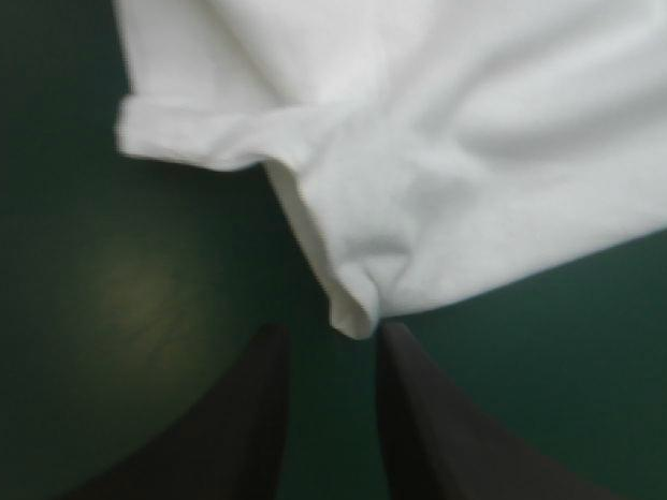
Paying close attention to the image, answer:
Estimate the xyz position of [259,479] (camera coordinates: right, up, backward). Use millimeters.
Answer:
(-11, -35, -85)

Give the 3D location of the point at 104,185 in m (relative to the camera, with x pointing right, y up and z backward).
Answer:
(-0.077, 0.022, -0.178)

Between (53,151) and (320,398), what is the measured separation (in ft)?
0.41

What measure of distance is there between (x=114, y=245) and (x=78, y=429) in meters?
0.07

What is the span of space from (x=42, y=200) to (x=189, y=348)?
71 millimetres

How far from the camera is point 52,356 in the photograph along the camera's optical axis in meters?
0.19

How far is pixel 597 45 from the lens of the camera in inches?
6.45

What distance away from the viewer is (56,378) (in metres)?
0.19

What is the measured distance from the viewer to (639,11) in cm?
16.7

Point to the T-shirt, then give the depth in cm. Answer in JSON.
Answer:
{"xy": [421, 152], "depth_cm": 15.6}

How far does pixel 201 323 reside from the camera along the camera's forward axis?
188 mm

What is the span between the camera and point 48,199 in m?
0.18

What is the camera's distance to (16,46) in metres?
0.17

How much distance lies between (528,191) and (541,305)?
0.04 meters

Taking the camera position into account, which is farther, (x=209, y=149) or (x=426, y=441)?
(x=209, y=149)

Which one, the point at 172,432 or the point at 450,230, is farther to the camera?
the point at 450,230

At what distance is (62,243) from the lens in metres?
0.18
